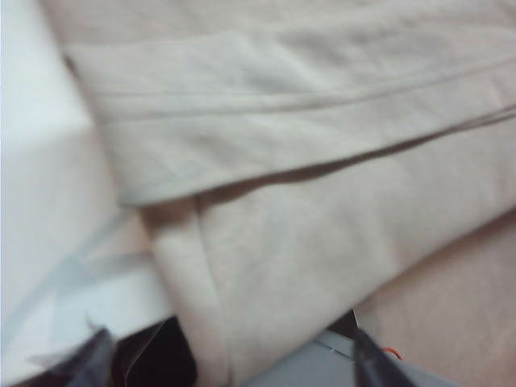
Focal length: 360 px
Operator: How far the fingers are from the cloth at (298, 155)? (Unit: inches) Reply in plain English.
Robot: The cloth at (298, 155) lies roughly 2.7 inches from the fingertips.
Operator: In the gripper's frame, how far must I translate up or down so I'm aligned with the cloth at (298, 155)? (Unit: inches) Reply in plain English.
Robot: The up/down move of the end effector in its own frame that lines it up with the cloth at (298, 155) is 1.1 inches up.
